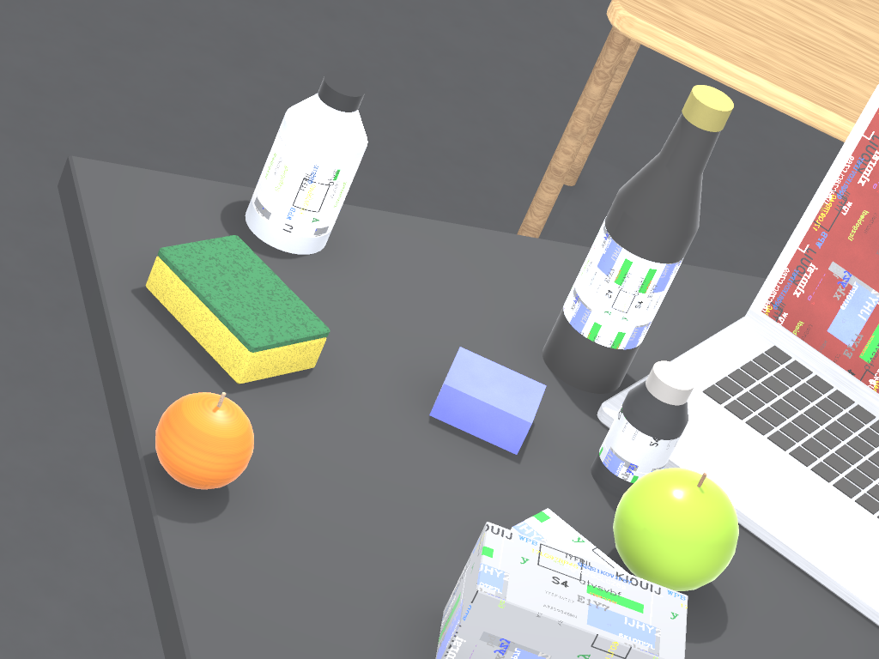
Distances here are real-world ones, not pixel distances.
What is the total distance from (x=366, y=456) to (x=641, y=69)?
2853mm

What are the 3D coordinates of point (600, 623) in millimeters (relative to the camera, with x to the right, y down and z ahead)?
(94, 171, 1745)

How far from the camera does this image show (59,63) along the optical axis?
408.4cm

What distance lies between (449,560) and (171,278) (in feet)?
0.894

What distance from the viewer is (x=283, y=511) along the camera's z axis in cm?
184.8

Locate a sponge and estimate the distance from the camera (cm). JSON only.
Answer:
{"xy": [237, 308], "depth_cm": 194.7}

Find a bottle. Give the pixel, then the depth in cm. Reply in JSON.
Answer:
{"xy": [636, 253], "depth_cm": 202.1}

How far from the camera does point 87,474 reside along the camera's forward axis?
3383 mm

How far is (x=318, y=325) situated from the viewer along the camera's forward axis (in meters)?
1.966

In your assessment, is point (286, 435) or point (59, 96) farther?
point (59, 96)

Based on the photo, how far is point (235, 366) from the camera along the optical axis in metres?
1.934

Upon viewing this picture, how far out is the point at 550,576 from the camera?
1765 mm

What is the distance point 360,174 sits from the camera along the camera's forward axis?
4136 millimetres

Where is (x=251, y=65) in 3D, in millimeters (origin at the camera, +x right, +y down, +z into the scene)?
(-267, -376, 4271)

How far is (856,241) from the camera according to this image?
2.172m

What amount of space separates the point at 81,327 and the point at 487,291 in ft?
5.045

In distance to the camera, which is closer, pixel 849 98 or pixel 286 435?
pixel 286 435

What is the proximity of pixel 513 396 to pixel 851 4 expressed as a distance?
2.156 metres

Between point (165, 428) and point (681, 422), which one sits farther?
point (681, 422)
